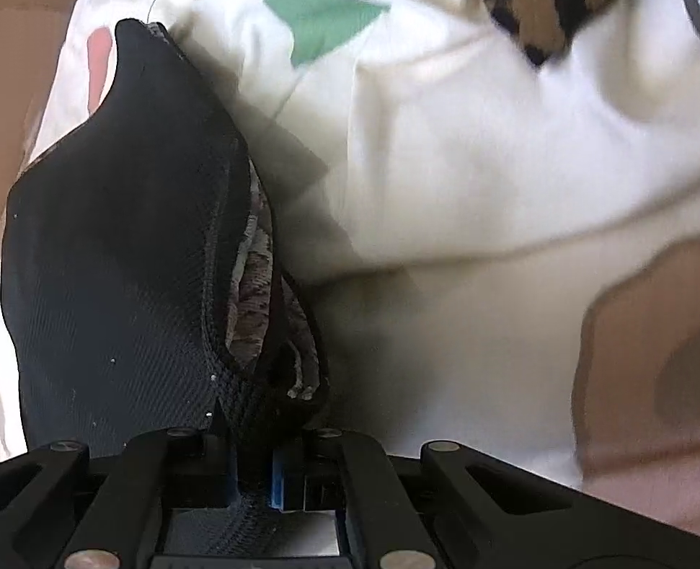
Q: distance between the bedsheet near (440, 169) and the point at (344, 208)? Give it in millimetres. Answer in a sentence.
The bedsheet near (440, 169) and the point at (344, 208) sit about 40 mm from each other.

Tell me how far into the scene the point at (485, 154) sits, measured from the camera. Give it in millimetres. Answer in a sentence.
The point at (485, 154) has a depth from the camera of 149 mm.

depth of the bedsheet near (440, 169)
Give it in millimetres. Answer in a sentence.
Along the camera's viewing axis, the bedsheet near (440, 169) is 158 mm out.

Give the depth of the point at (344, 208) relative to the camera. Give it in millimetres. Answer in a sentence.
The distance between the camera and the point at (344, 208) comes out to 183 mm.

